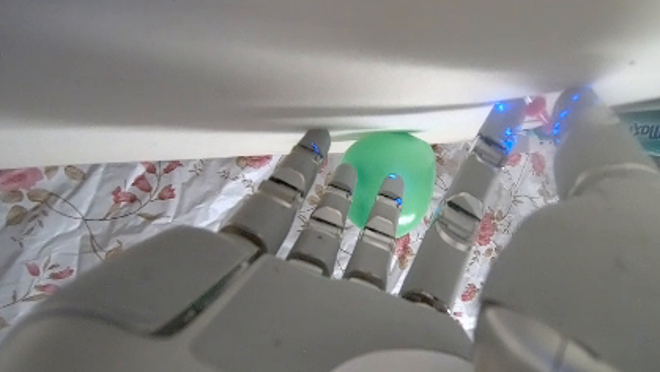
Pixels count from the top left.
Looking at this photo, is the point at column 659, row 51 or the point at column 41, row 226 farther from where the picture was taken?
The point at column 41, row 226.
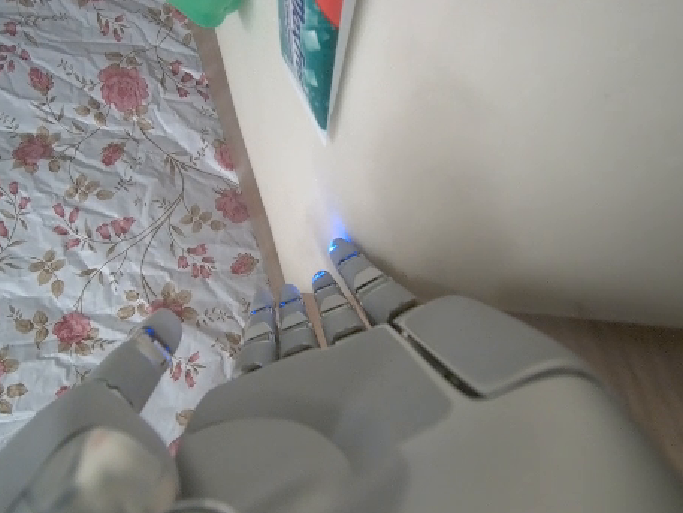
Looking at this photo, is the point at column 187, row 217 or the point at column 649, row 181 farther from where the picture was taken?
The point at column 187, row 217.
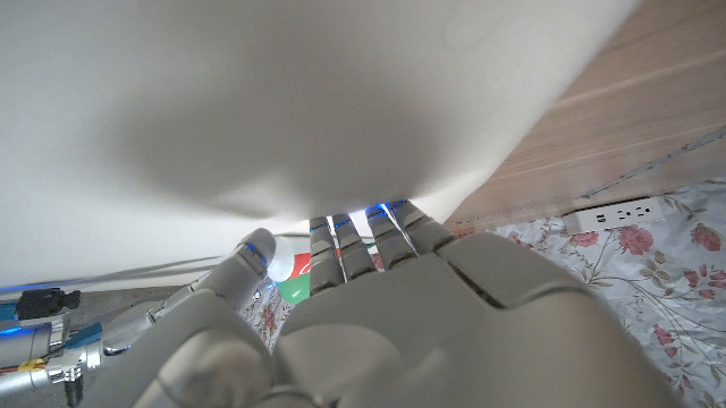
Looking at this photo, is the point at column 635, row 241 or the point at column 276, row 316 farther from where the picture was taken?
The point at column 276, row 316.
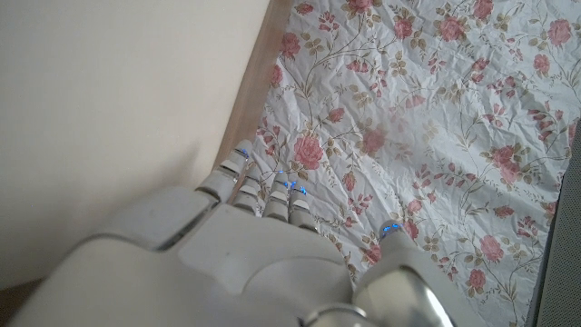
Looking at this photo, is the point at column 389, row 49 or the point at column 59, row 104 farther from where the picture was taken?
The point at column 389, row 49.
